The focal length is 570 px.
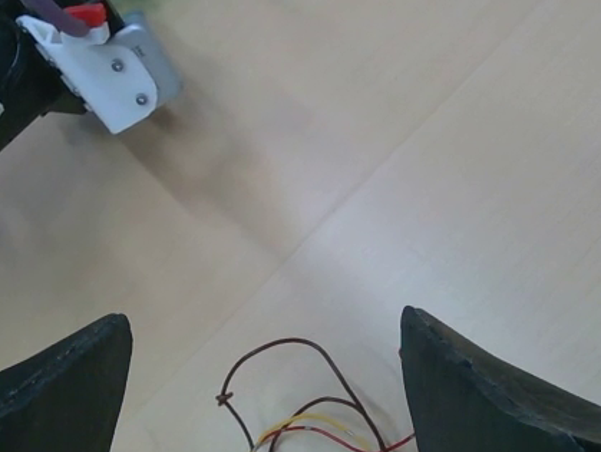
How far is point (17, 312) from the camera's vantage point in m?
0.350

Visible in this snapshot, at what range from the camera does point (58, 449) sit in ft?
0.321

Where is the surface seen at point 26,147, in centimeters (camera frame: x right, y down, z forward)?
(-20.1, -5.8, 41.1)

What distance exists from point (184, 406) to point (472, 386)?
8.50 inches

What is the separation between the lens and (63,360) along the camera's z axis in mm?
104

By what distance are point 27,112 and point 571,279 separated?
0.288 meters

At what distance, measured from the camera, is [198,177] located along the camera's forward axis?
0.336 m

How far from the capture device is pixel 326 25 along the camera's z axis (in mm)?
344

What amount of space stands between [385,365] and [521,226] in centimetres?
8.6

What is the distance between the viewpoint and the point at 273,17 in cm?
36.4

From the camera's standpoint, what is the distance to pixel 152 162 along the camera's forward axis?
0.354 m

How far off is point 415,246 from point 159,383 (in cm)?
14.8

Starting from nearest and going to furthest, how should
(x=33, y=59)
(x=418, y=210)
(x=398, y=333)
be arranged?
1. (x=398, y=333)
2. (x=418, y=210)
3. (x=33, y=59)

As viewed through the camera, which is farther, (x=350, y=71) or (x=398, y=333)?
(x=350, y=71)

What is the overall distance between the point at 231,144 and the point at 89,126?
121mm

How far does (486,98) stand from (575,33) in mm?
51

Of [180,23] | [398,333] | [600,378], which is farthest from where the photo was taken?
[180,23]

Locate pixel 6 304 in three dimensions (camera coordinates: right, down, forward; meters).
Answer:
(-0.189, 0.051, 0.356)

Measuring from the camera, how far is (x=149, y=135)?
1.198 feet

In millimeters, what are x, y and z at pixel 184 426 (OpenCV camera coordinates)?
(-58, 100, 276)

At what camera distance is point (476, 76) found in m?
0.291

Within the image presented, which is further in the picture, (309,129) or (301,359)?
(309,129)

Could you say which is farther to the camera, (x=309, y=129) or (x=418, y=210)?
(x=309, y=129)
